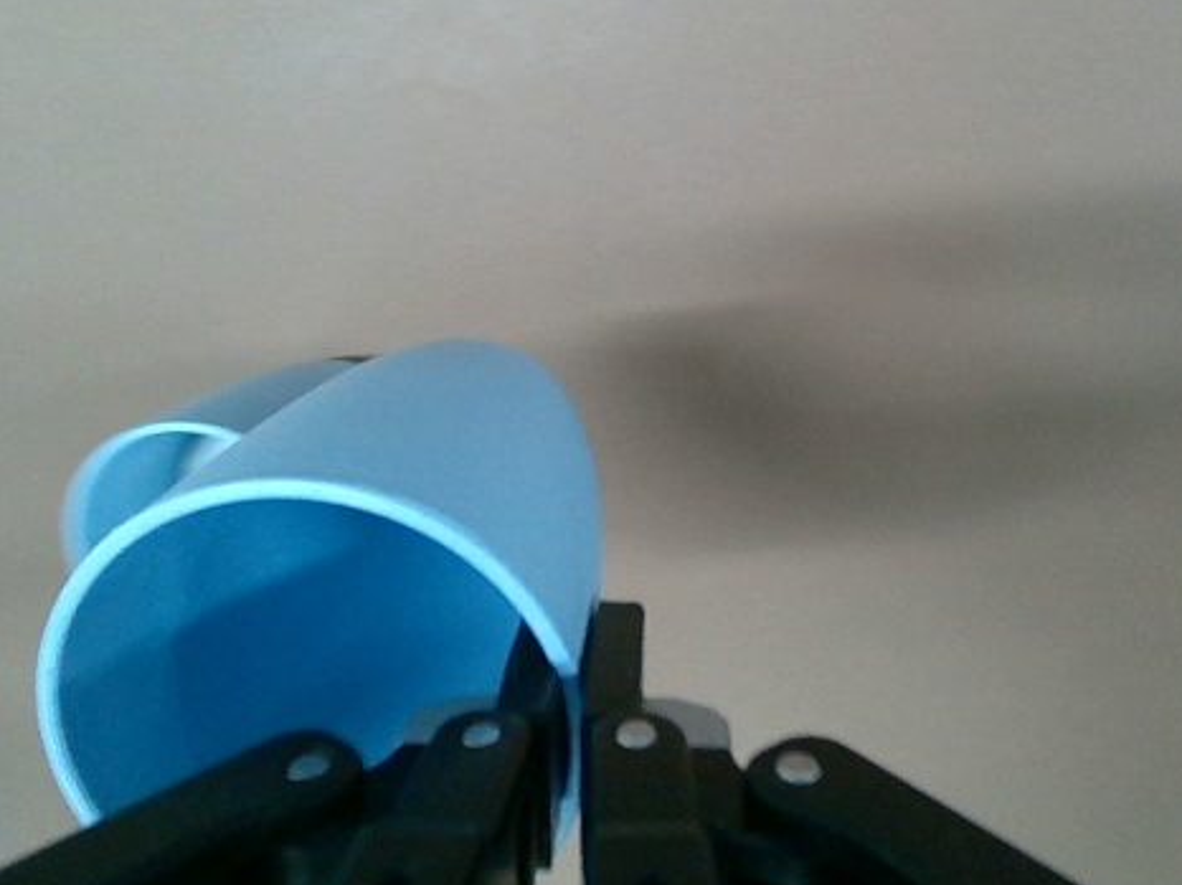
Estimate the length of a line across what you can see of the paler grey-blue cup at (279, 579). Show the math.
Real span ≈ 8.4 cm
Opposite edges: (52, 612), (600, 534)
Span in the image = sqrt((600 - 52)^2 + (612 - 534)^2) = 554 px
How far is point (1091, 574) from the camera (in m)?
0.363
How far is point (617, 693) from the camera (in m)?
0.129
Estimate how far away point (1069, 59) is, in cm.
32.3
